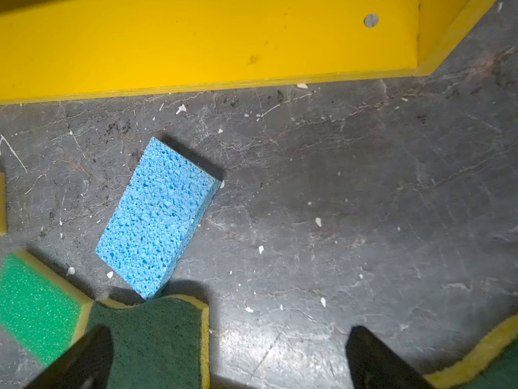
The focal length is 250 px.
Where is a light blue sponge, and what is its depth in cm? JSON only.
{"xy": [170, 192], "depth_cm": 22.7}
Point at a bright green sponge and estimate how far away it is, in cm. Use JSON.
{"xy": [40, 307], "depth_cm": 25.4}
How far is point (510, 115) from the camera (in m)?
0.17
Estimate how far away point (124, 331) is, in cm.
21.8
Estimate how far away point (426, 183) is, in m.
0.18
